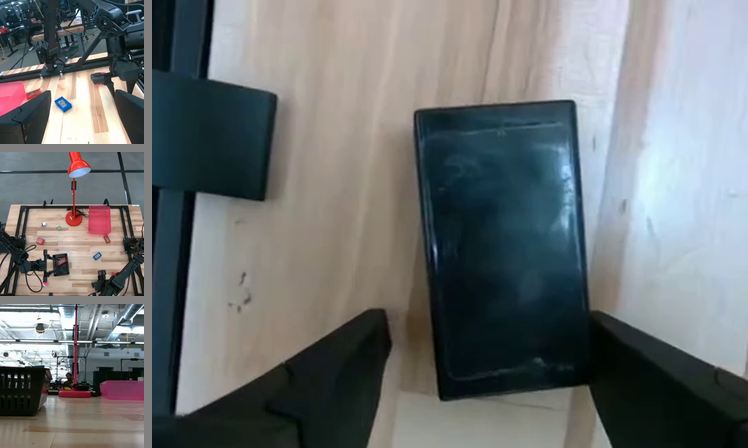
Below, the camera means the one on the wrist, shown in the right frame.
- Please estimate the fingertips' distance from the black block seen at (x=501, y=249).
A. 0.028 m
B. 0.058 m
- A. 0.028 m
